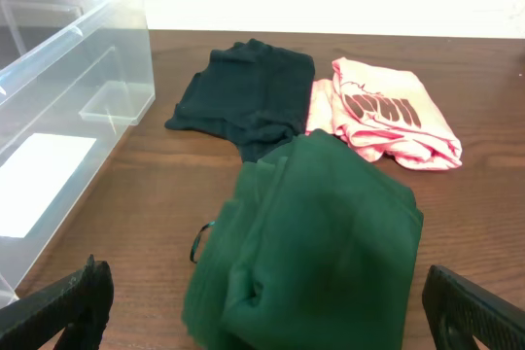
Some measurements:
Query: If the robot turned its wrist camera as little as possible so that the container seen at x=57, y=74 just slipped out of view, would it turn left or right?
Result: right
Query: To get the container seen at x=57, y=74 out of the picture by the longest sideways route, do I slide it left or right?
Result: right
